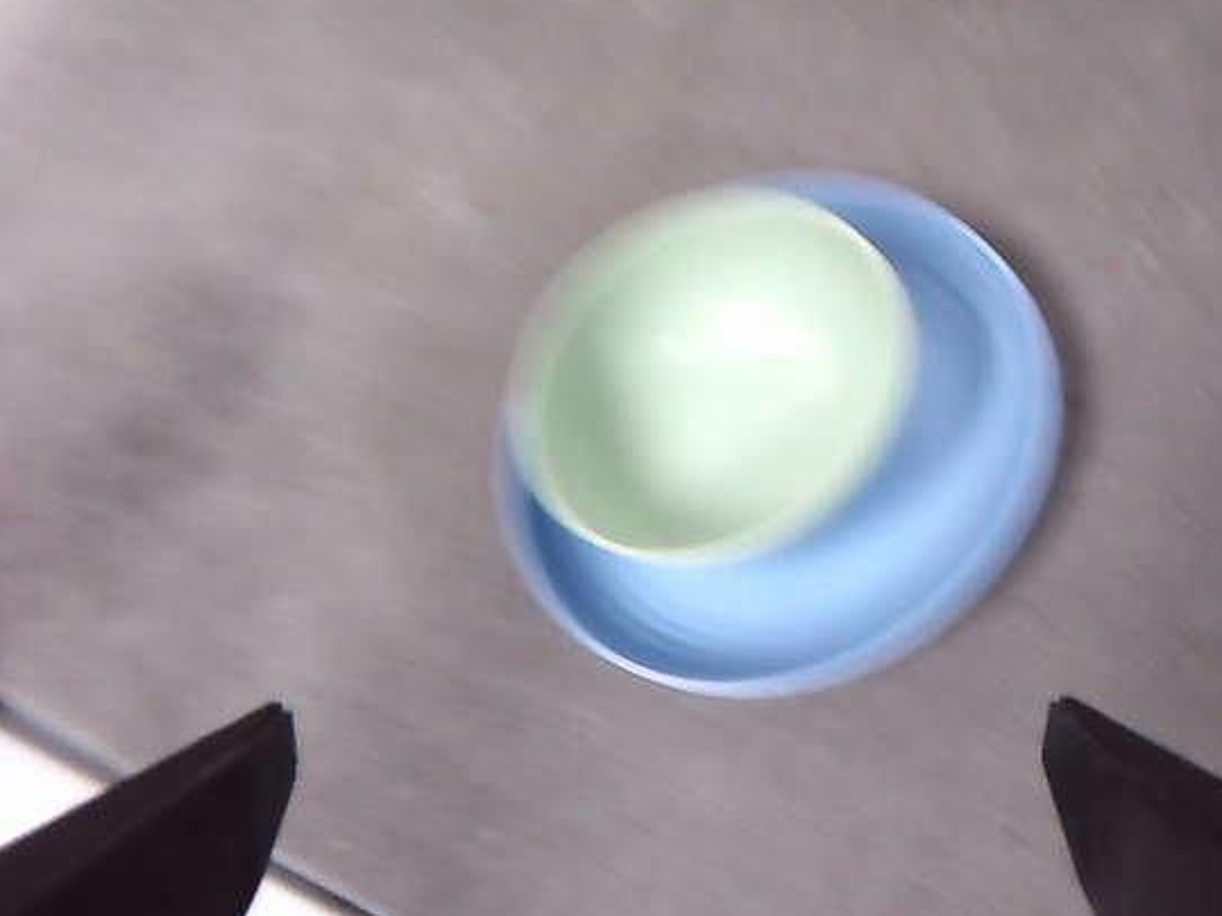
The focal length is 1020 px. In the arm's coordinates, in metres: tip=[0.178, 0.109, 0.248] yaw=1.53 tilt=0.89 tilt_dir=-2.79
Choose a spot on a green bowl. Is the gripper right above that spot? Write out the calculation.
Green bowl: pixel (719, 357)
Going straight down, the gripper lands at: (986, 874)
Offset right in the picture ≈ -0.075 m
Offset up in the picture ≈ 0.190 m
Picture right, in the arm's axes = (cos(yaw), sin(yaw)) = (cos(1.53), sin(1.53)) = (0.041, 0.999)
Picture up, in the arm's axes = (-sin(yaw), cos(yaw)) = (-0.999, 0.041)
Move = offset right · picture right + offset up · picture up = -0.075 · (0.041, 0.999) + 0.190 · (-0.999, 0.041) = (-0.193, -0.067) m
Goal = tip + move = (0.178, 0.109) + (-0.193, -0.067) = (-0.015, 0.042) m
Length of the move = √((-0.193)² + (-0.067)²) = 0.204 m
Lined up (within 0.02 m)? 0.204 ≥ 0.02, so no
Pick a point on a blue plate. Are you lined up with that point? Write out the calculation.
Blue plate: pixel (819, 611)
Going straight down, the gripper lands at: (986, 874)
Offset right in the picture ≈ -0.044 m
Offset up in the picture ≈ 0.085 m
Picture right, in the arm's axes = (cos(yaw), sin(yaw)) = (cos(1.53), sin(1.53)) = (0.041, 0.999)
Picture up, in the arm's axes = (-sin(yaw), cos(yaw)) = (-0.999, 0.041)
Move = offset right · picture right + offset up · picture up = -0.044 · (0.041, 0.999) + 0.085 · (-0.999, 0.041) = (-0.087, -0.040) m
Goal = tip + move = (0.178, 0.109) + (-0.087, -0.040) = (0.091, 0.069) m
Length of the move = √((-0.087)² + (-0.040)²) = 0.096 m
Lined up (within 0.02 m)? 0.096 ≥ 0.02, so no
